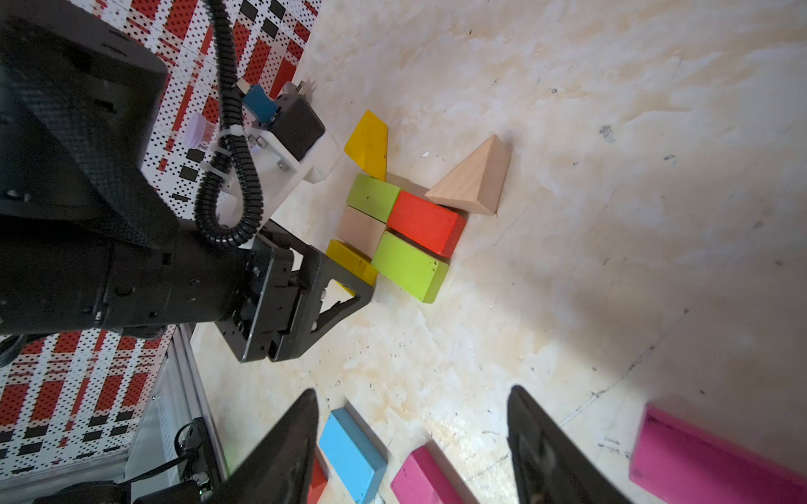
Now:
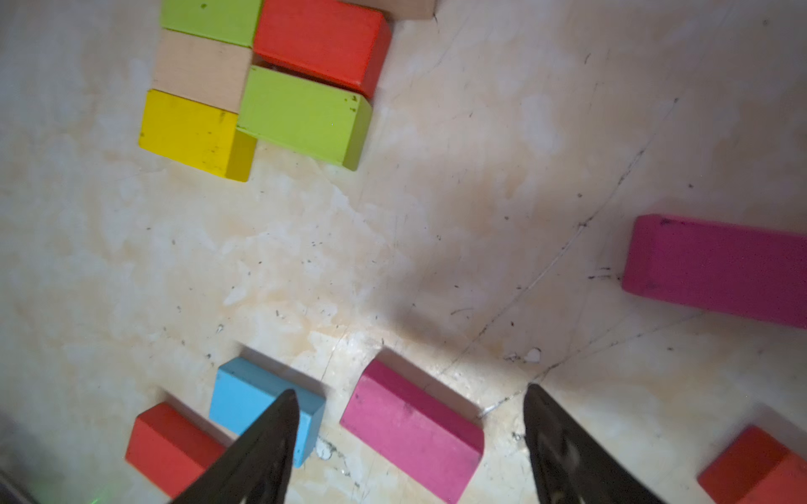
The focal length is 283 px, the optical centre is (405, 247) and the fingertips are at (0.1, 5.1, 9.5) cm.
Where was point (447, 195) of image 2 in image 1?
[490, 337]
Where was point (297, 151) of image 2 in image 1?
[399, 286]
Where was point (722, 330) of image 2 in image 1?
out of view
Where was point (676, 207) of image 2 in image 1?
[688, 408]
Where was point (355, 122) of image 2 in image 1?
[433, 277]
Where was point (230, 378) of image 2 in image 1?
[335, 421]
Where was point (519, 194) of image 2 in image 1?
[543, 353]
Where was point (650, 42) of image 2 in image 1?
[662, 259]
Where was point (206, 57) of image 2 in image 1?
[363, 224]
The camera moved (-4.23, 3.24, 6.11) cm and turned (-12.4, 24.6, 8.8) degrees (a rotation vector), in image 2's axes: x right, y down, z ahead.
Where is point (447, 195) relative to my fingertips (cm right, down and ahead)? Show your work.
Same point in image 1: (490, 337)
Lens distortion: small
Without the rotation = (490, 337) rotated by (12.4, -24.6, -8.8) degrees = (372, 266)
Parallax in x = 372 - 447 = -75 px
Pixels from centre = 372 - 405 = -33 px
Depth = (focal length · move right - pixels from centre · move ahead) / parallax = (283 · (-4.23) - (-33) · 6.11) / (-75) = (-1197.09 - (-201.63)) / (-75) = -995.46 / (-75) = 13.3 cm
Right of the camera = (x - centre x) · depth / focal length = (447 - 405) · 13.3 / 283 = 2.0 cm
Down from the camera = (y - centre y) · depth / focal length = (195 - 247) · 13.3 / 283 = -2.4 cm
Offset = (right, down, depth) - fingertips = (2.0, -2.4, 13.3) - (0.1, 5.1, 9.5) = (1.9, -7.5, 3.8) cm
Between the fingers? no
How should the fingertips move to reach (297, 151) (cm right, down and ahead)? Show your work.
Same point in image 1: (399, 286)
Lens distortion: small, but non-square pixels can throw off triangulation
Depth by eye ≈ 13.7 cm
Right of the camera ≈ -5.2 cm
Down from the camera ≈ -4.4 cm
Offset = (right, down, depth) - fingertips = (-5.2, -4.4, 13.7) - (0.1, 5.1, 9.5) = (-5.3, -9.5, 4.2) cm
Between the fingers? no
